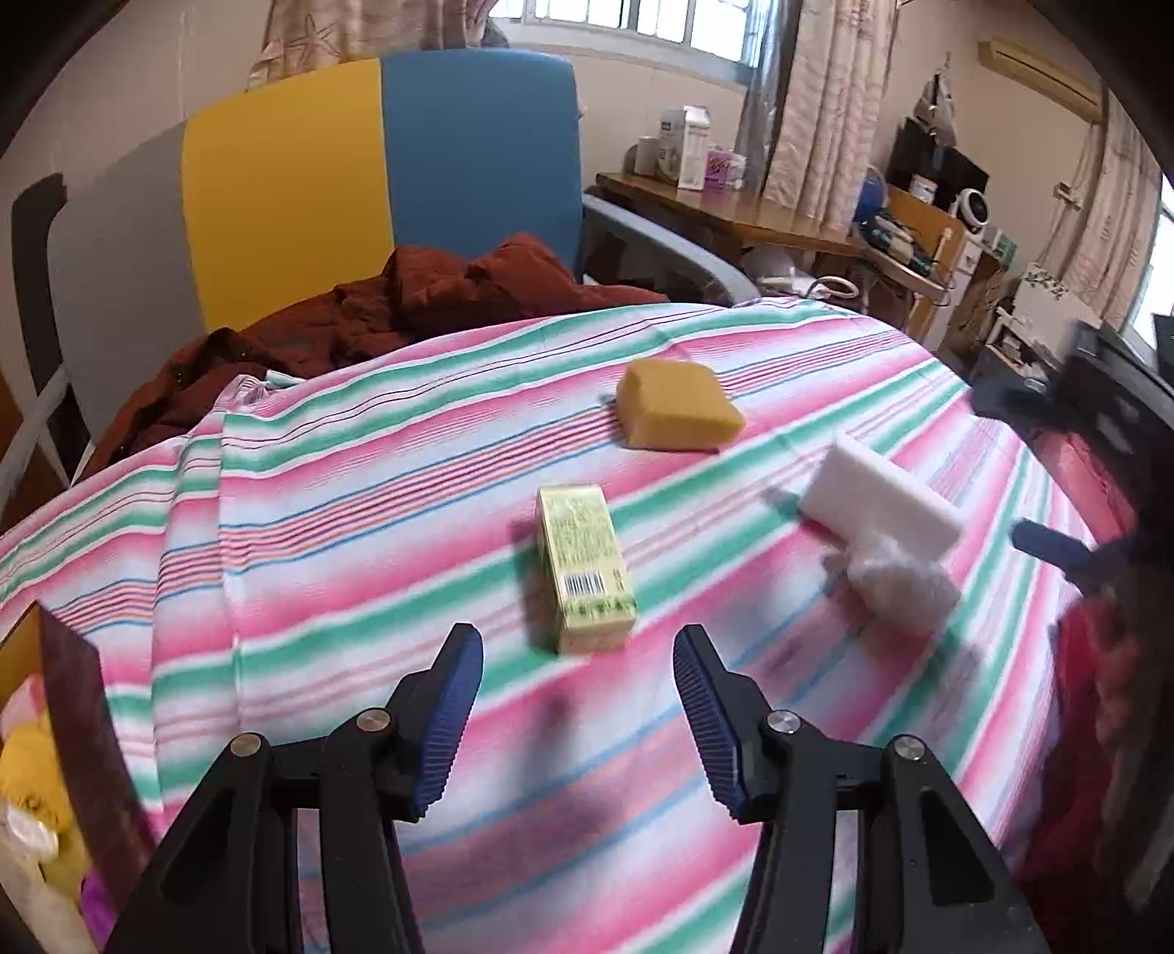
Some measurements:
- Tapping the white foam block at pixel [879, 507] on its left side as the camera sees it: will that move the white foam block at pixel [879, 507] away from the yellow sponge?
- yes
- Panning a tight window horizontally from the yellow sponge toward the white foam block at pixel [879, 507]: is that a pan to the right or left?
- right
